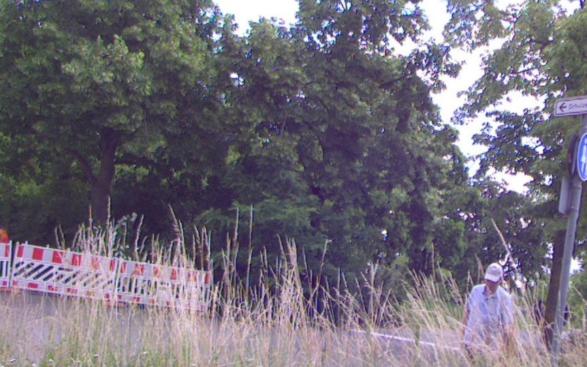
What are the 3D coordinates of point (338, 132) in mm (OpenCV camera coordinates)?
(1244, -1291, 18247)

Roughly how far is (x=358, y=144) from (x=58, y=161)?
958 centimetres

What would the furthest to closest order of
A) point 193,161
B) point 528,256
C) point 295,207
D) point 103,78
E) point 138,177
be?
1. point 528,256
2. point 138,177
3. point 193,161
4. point 295,207
5. point 103,78

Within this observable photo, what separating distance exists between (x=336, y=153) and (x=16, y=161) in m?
9.72

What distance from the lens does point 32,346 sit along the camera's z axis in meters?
8.92

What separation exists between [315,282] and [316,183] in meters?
2.69

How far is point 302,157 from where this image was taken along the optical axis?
1883 cm

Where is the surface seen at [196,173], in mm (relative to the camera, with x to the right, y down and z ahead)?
(-2359, -211, 17162)

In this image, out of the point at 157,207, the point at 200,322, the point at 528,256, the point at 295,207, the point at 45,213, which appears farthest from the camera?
the point at 528,256

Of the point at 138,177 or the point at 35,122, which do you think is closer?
the point at 35,122

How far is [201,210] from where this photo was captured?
1798 cm

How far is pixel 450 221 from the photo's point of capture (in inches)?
1499

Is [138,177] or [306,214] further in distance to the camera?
[138,177]

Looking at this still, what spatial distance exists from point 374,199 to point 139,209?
754 cm

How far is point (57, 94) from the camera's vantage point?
1630 cm

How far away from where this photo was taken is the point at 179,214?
1961 cm

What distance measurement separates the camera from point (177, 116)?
1838 cm

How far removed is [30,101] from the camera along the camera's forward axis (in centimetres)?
1664

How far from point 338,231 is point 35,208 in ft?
27.9

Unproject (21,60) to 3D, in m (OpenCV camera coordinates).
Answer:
(-6.85, -2.93, 18.60)

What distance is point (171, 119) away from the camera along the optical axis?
17.3 metres

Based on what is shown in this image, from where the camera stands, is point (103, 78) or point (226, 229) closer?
point (103, 78)

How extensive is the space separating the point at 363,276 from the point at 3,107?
991 cm
